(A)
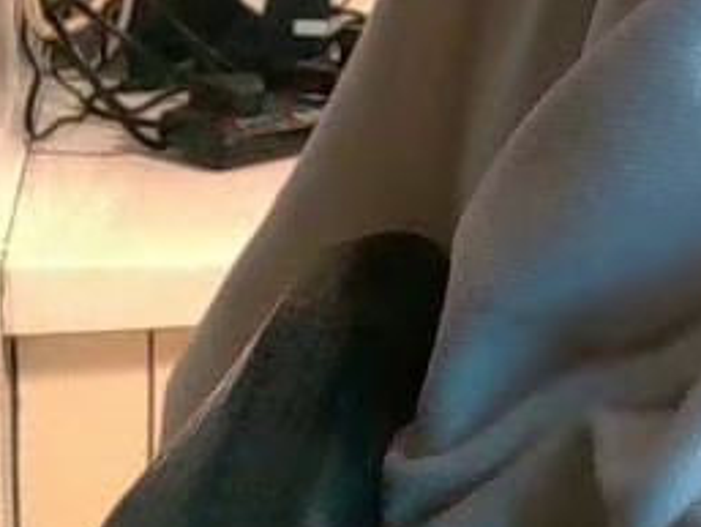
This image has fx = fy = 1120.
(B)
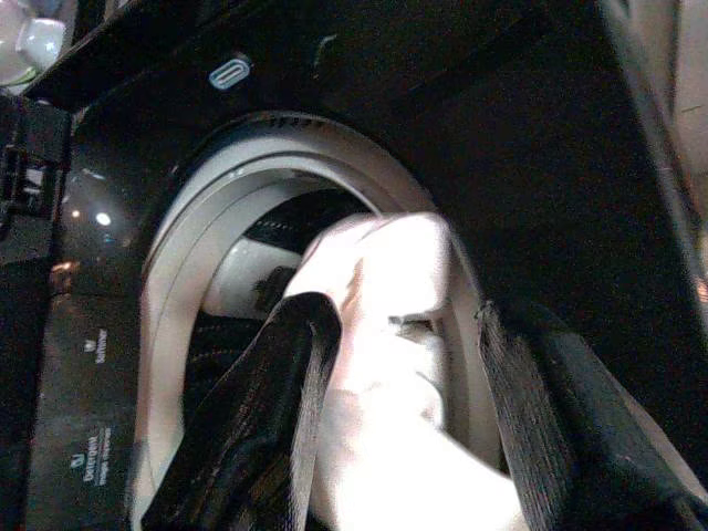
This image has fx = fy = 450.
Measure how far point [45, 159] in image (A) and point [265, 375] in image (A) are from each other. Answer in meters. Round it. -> About 0.61 meters.
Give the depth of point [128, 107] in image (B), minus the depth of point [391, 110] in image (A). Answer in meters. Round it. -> 0.31 meters.
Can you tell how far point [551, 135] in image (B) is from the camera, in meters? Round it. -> About 0.20 meters.
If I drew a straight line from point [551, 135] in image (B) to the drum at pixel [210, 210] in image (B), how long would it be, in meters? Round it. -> About 0.37 meters.
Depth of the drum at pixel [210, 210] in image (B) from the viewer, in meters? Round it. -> About 0.48 meters.
